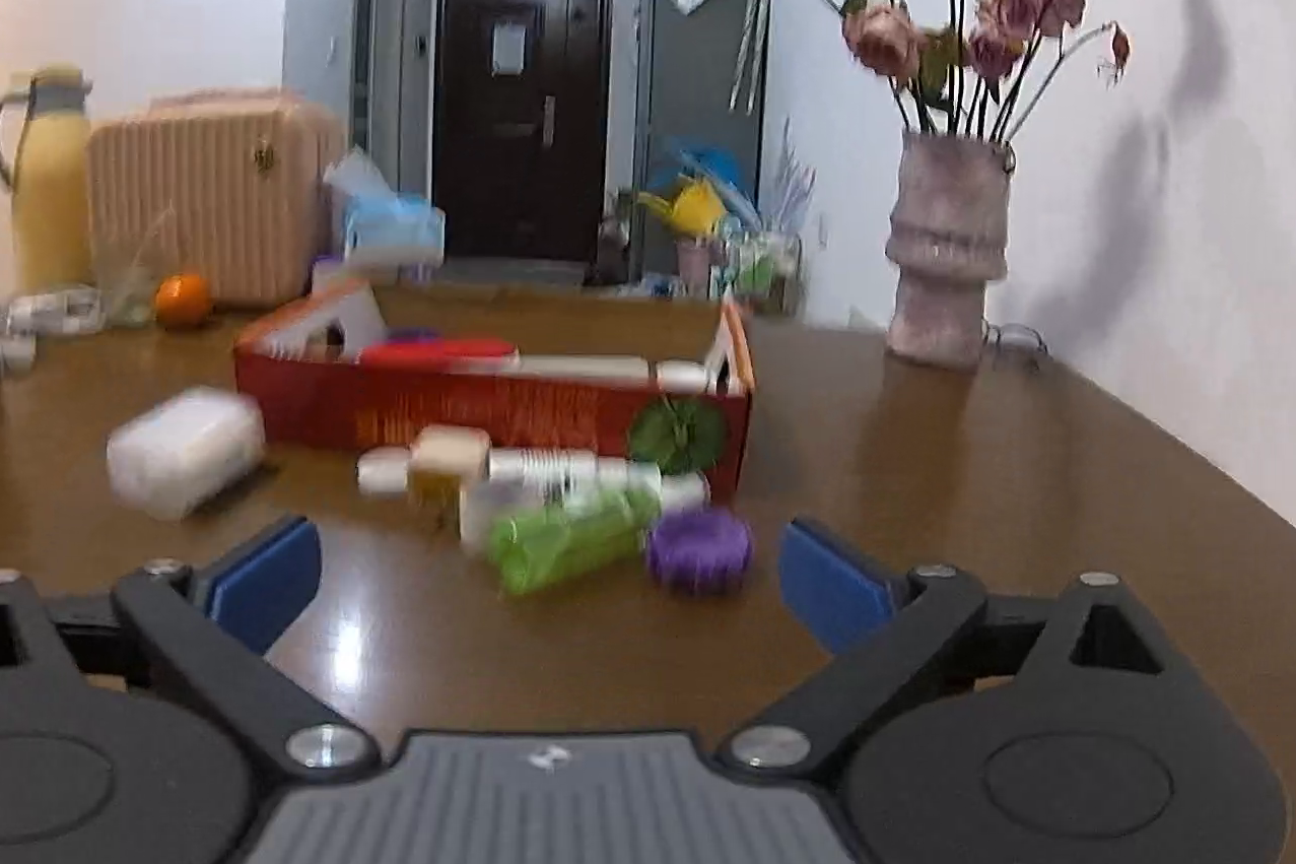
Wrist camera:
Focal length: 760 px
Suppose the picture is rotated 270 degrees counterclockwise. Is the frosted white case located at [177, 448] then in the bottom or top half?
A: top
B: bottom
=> A
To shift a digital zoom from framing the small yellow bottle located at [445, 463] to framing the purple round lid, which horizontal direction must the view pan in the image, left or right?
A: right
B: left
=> A
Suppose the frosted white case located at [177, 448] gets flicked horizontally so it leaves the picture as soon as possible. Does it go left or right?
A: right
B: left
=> B
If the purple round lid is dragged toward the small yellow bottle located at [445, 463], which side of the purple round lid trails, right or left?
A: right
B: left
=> A
